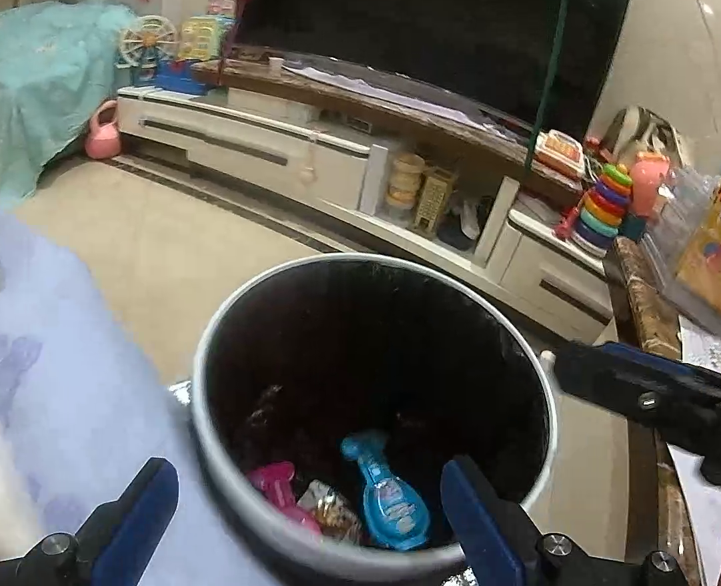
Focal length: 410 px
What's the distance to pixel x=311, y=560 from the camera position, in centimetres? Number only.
14.3
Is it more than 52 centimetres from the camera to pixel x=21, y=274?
No.
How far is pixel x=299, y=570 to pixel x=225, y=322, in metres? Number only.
0.136
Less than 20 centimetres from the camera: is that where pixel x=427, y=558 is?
Yes.
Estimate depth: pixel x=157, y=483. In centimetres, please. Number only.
9.0
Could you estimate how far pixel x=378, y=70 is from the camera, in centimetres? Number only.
114.6
